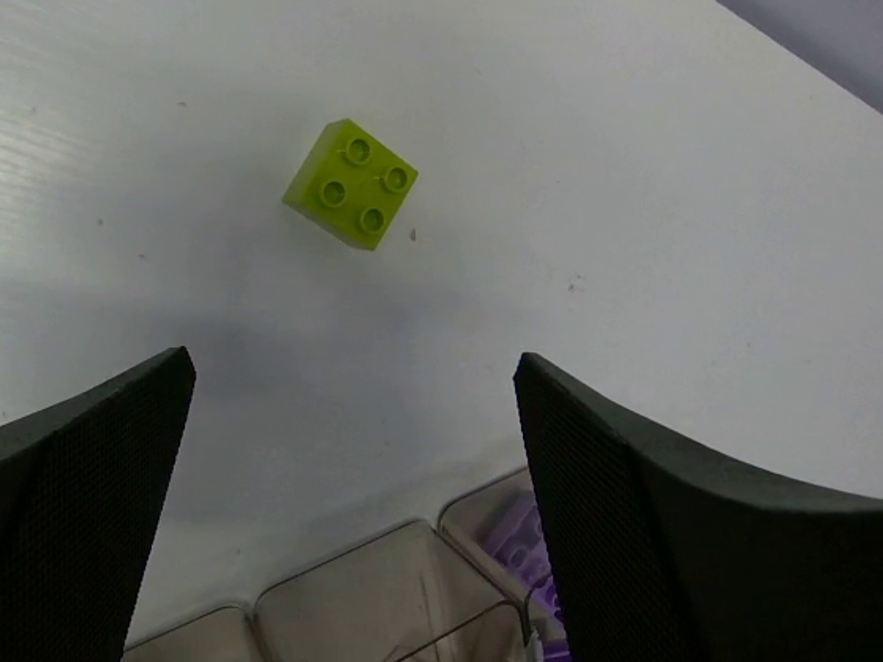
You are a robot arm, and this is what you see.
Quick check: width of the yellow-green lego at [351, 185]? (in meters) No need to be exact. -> 0.03 m
